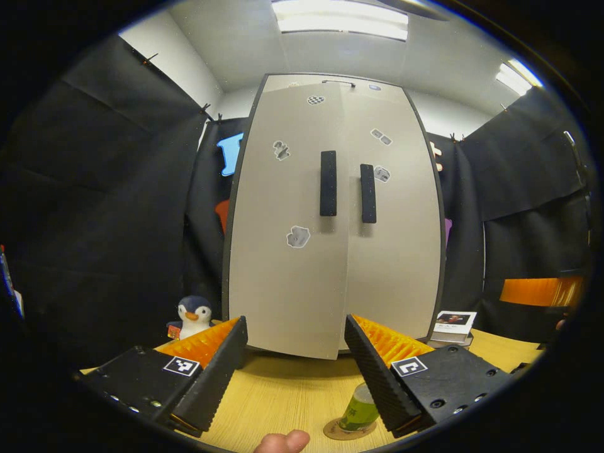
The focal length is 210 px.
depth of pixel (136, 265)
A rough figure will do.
27in.
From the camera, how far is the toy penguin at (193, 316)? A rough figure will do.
19in.
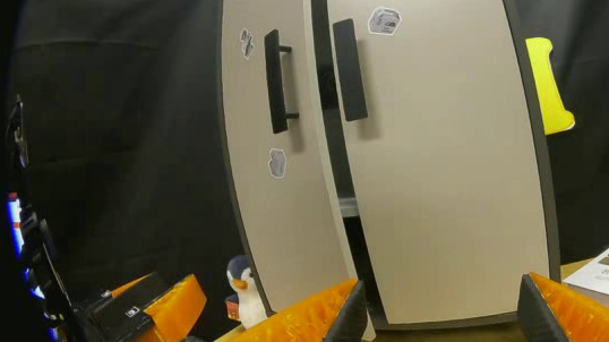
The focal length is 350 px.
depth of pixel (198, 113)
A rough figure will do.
35in.
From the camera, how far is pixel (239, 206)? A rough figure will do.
23in.
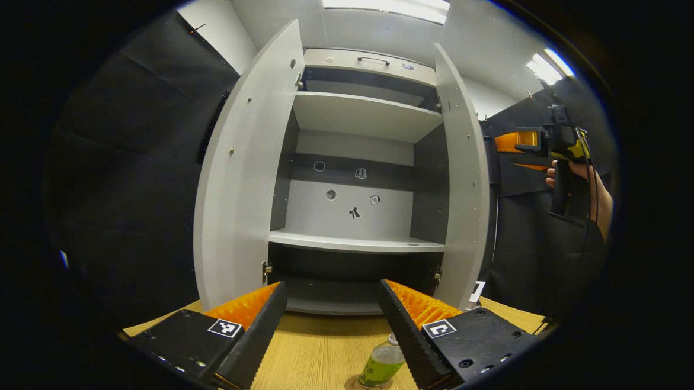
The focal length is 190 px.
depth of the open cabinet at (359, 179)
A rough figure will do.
29in.
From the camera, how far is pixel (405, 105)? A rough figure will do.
21in.
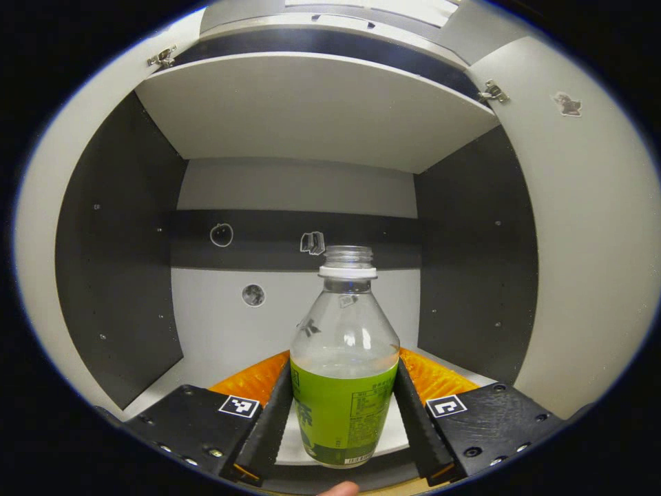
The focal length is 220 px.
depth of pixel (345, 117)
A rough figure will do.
11in.
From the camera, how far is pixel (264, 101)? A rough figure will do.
9in.
